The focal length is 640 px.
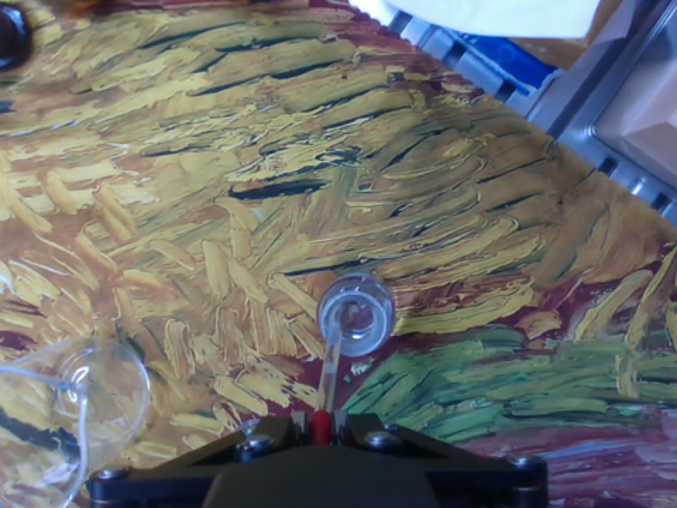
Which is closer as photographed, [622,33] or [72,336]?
[622,33]

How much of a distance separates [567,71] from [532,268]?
12.6cm

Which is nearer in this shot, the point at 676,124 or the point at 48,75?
the point at 676,124

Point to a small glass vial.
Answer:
(356, 311)

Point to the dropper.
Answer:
(332, 370)

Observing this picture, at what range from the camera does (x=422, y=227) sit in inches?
16.14

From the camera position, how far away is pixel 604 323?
0.41 m

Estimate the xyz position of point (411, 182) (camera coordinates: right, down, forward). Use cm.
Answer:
(4.7, -4.6, 40.9)

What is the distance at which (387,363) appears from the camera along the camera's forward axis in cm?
41.6

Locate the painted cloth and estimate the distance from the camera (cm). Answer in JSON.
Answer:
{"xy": [157, 184], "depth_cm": 41.7}

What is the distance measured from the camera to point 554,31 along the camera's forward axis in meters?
0.29

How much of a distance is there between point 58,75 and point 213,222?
0.458 feet

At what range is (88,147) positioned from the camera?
41.8cm

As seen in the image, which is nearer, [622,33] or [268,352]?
[622,33]

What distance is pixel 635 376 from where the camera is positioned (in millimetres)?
407

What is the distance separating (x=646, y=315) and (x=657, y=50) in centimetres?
16.5

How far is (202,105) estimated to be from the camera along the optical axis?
413mm

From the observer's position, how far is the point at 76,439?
1.403 feet

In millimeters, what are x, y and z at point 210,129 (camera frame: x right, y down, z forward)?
(-83, -81, 414)

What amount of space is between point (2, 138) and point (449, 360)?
1.076ft

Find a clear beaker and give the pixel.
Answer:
(28, 416)
